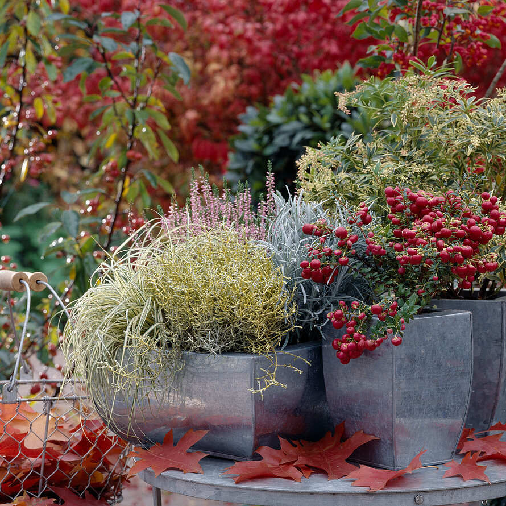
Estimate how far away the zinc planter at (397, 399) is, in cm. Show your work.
Edges: (432, 311), (432, 465)
Real span ≈ 18.8 cm
Apparent span = 465 − 311 = 154 px
Focal length ≈ 1530 px
Depth = focal length × real span / apparent span = 1530 × 18.8 / 154 = 186.8 cm
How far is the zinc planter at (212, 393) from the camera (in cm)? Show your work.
Edges: (101, 417), (326, 396)
Real span ≈ 28.2 cm
Apparent span = √((326 − 101)² + (417 − 396)²) = 226 px
Depth = focal length × real span / apparent span = 1530 × 28.2 / 226 = 190.9 cm
